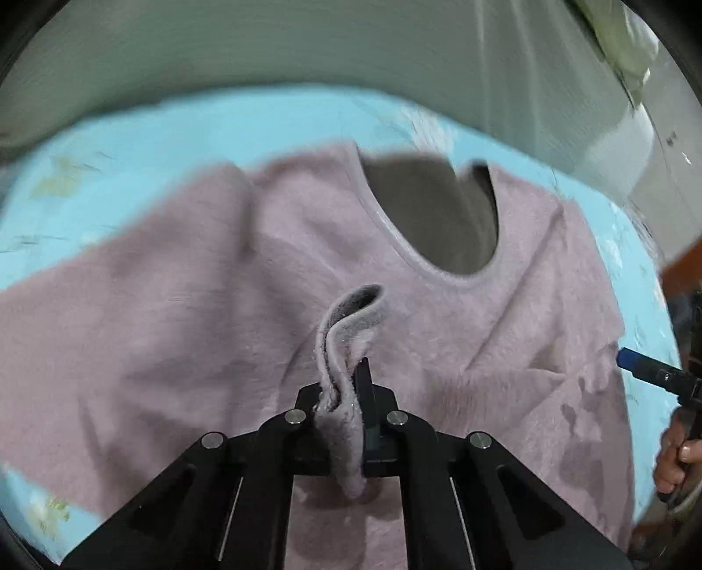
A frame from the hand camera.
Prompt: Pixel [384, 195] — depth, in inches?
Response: 6.9 inches.

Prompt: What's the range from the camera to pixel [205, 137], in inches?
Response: 6.4 inches.

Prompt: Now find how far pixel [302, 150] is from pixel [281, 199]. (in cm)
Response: 4.3 centimetres.

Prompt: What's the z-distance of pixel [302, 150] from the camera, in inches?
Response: 6.6 inches.

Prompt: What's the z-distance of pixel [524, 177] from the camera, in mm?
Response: 256 millimetres.

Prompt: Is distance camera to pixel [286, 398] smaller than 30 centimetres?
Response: Yes.

